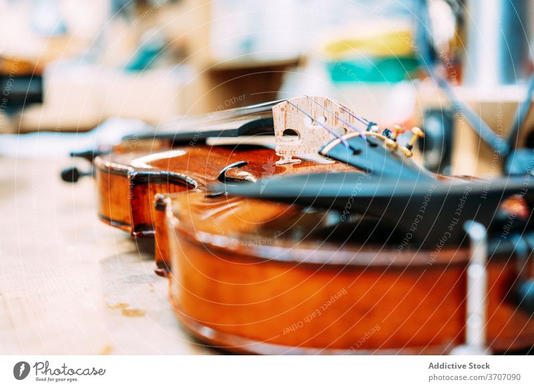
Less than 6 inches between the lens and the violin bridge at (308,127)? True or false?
False.
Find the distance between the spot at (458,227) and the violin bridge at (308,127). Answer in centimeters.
~9.4 centimeters.
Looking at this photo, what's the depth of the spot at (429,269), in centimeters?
~28.4 centimeters.
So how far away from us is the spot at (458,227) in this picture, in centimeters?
~29.1 centimeters.
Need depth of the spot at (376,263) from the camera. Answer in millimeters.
~283 millimeters.
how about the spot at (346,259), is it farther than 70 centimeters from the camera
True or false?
False.
